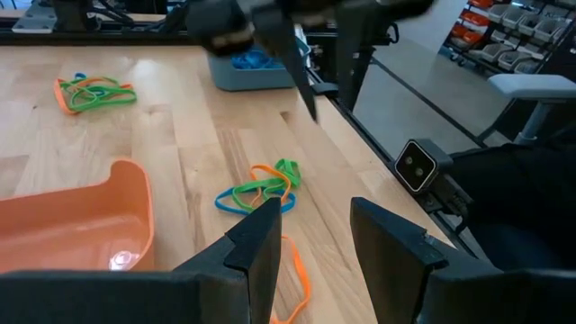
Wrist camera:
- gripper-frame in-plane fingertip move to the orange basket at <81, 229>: 17.9 centimetres left, 7.3 centimetres down.
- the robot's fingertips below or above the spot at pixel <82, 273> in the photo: Above.
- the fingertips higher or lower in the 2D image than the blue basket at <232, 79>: Lower.
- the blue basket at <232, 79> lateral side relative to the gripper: Left.
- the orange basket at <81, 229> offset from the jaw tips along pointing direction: 10.4 centimetres.
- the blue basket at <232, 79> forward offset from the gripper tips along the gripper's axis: 33.8 centimetres.
